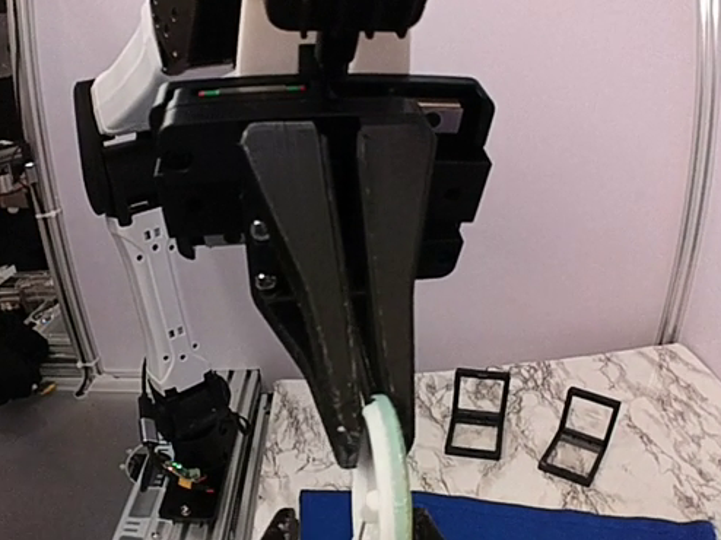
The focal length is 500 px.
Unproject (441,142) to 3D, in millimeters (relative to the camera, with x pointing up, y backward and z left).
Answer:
(39, -149, -25)

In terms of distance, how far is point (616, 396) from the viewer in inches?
25.51

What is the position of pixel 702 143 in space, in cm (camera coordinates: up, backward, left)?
(20.1, -65.1, -54.9)

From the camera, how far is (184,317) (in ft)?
1.62

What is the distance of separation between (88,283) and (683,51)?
3.296 feet

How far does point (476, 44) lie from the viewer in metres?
0.60

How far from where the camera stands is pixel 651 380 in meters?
0.67

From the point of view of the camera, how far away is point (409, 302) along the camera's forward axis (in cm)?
10.3

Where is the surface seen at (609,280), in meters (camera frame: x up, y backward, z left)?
(-0.018, -0.752, -0.410)

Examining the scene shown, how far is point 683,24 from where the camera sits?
1.943 feet

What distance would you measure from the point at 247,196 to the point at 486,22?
0.60 metres

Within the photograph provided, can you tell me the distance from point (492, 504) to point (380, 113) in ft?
1.61

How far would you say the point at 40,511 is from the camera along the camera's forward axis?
1.567 feet

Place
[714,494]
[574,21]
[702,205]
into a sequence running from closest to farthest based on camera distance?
[714,494] < [574,21] < [702,205]

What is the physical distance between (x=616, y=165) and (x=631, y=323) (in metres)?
0.29

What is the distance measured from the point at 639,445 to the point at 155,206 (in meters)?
0.64

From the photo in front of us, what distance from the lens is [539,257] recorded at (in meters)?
0.73

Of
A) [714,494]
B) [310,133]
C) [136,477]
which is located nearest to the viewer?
[310,133]

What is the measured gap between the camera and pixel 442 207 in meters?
0.16

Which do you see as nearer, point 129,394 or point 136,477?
point 136,477

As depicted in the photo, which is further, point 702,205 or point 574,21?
point 702,205

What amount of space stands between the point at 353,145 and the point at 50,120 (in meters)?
0.69

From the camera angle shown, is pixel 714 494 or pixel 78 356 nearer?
pixel 714 494
